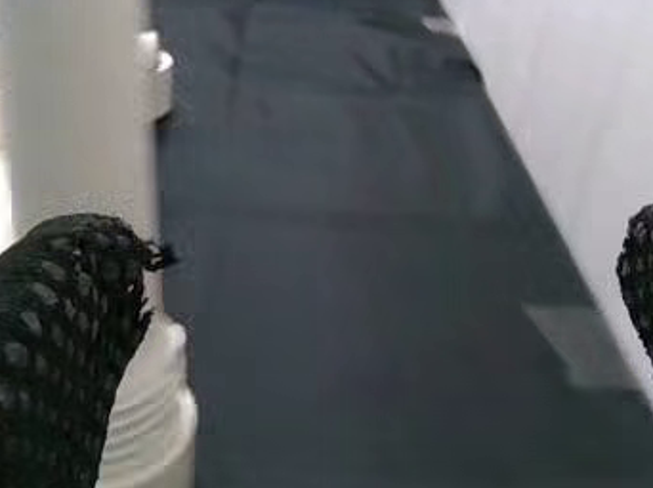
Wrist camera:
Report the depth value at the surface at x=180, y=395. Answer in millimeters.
244 millimeters
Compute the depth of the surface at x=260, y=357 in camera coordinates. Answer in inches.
13.1 inches
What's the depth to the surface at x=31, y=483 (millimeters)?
66 millimeters
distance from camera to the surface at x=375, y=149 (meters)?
0.513 meters
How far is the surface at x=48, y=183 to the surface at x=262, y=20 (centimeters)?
59.4 centimeters
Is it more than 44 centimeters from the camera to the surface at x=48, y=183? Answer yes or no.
No
